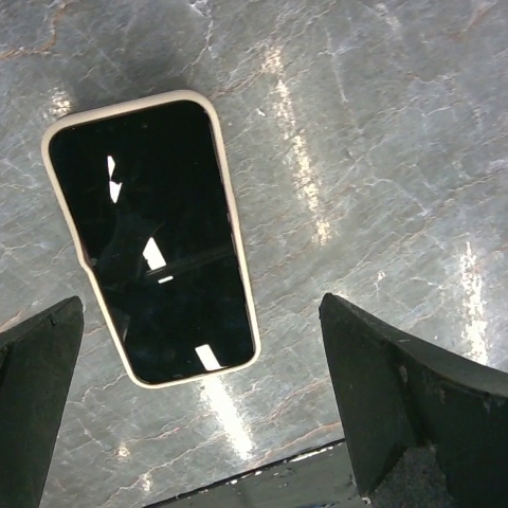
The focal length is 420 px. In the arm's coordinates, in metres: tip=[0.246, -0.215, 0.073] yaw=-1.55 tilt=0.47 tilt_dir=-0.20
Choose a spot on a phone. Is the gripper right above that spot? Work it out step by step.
Phone: pixel (151, 238)
Spot straight below the gripper: (190, 247)
Gap right in the image ~ -0.018 m
Gap up in the image ~ 0.005 m
Image right, in the arm's axes = (cos(yaw), sin(yaw)) = (cos(-1.55), sin(-1.55)) = (0.021, -1.000)
Image up, in the arm's axes = (-sin(yaw), cos(yaw)) = (1.000, 0.021)
Move = gap right * image right + gap up * image up = -0.018 * (0.021, -1.000) + 0.005 * (1.000, 0.021) = (0.005, 0.018) m
New position = tip + move = (0.246, -0.215) + (0.005, 0.018) = (0.251, -0.197) m
Distance to move = sqrt(0.005**2 + 0.018**2) = 0.019 m
Lined up (within 0.02 m)? 0.019 < 0.02, so yes
